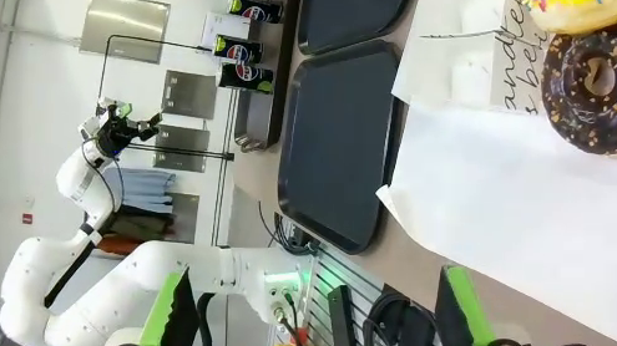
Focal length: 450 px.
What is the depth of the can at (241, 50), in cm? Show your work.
Physical size ≈ 11.4 cm
Edge pixels: (214, 45), (262, 55)
Size in pixels = √((262 − 214)² + (55 − 45)²) = 49 px
Distance = focal length × physical size / size in pixels = 450 × 11.4 / 49 = 104.7 cm
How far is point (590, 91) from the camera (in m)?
0.231
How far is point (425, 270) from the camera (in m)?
0.431
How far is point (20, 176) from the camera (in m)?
3.267
